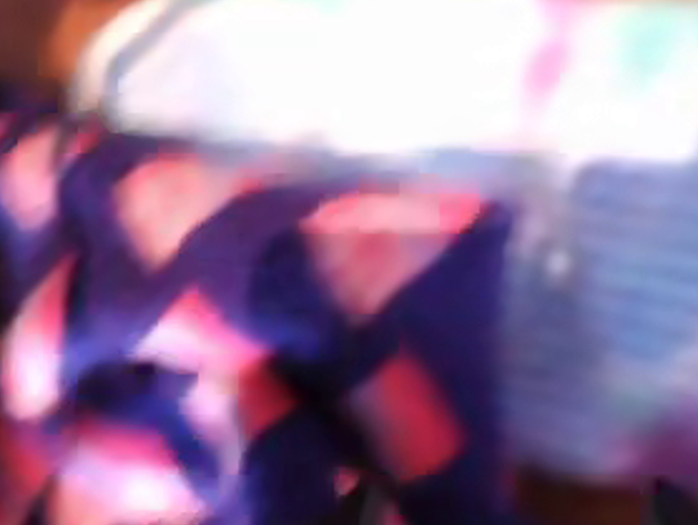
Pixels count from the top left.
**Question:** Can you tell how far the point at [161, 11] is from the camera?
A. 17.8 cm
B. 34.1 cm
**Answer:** A.

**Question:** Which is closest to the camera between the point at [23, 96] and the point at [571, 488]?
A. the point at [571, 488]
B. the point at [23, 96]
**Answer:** A.

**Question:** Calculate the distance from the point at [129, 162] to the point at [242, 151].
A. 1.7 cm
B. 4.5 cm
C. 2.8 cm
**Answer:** A.

